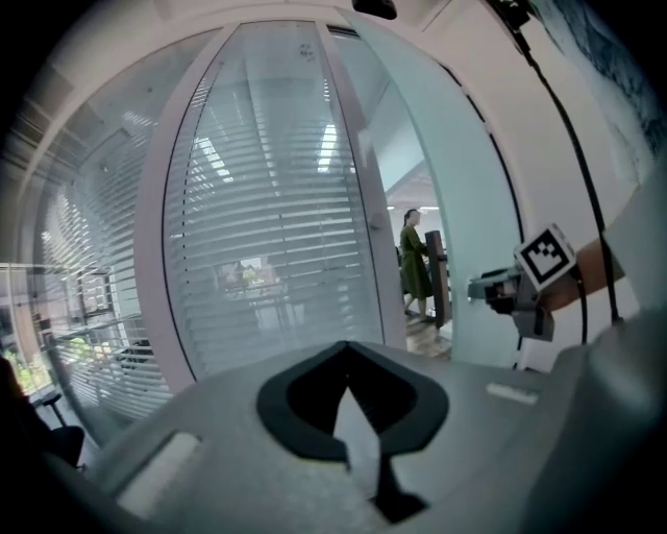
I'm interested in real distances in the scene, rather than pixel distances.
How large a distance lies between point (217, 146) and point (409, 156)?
2135 mm

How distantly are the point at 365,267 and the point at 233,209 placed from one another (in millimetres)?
250

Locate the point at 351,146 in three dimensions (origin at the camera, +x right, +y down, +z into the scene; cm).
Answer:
(3.1, -24.4, 27.9)

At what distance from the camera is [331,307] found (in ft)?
0.876

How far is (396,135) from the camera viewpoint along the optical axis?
1.685 metres

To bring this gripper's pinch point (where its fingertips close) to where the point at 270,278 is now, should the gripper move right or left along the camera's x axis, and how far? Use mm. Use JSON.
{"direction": "left", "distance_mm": 115}

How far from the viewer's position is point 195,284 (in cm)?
20.8

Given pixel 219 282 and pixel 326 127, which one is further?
pixel 326 127

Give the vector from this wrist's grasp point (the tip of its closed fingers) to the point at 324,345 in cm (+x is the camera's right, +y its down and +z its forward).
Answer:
(-2.9, 9.2, 15.2)

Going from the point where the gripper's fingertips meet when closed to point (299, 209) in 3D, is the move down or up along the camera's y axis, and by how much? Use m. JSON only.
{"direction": "up", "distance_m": 0.149}

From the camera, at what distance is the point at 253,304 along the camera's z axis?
9.26 inches

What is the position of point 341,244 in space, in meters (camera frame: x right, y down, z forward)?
(0.008, -0.035, 0.273)

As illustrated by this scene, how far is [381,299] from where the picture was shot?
285 mm

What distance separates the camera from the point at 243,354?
0.227m

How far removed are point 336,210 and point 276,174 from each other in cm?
12.4

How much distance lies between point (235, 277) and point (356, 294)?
0.686 feet

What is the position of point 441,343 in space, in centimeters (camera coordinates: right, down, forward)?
(108.8, 82.2, 135.8)

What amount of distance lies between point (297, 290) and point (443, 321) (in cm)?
190.0

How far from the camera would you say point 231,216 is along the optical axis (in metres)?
0.227

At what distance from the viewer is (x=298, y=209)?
256mm

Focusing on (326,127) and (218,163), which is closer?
(218,163)

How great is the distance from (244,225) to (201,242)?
79 mm

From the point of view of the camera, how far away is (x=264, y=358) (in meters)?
0.236

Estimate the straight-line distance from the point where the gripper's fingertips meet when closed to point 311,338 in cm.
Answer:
17.4
